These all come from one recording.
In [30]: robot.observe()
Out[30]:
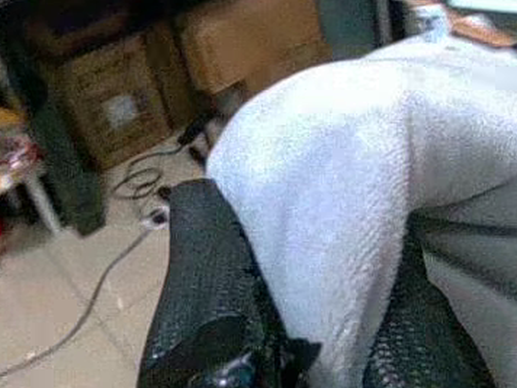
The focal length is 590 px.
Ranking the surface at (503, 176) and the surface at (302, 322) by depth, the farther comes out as the surface at (503, 176).
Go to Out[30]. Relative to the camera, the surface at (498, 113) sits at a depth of 3.2 inches.
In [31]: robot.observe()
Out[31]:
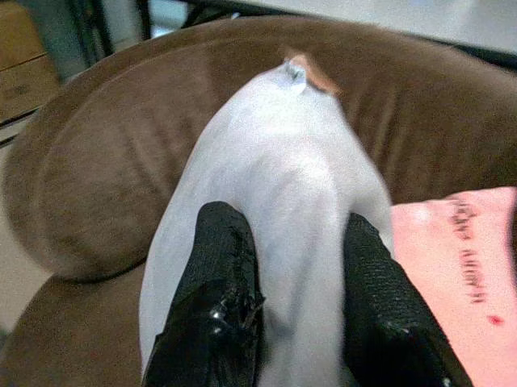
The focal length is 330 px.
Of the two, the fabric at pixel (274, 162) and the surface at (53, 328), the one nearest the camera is the fabric at pixel (274, 162).
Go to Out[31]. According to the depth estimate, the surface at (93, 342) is 18.9 inches from the camera.
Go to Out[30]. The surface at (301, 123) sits 2.7 inches from the camera.
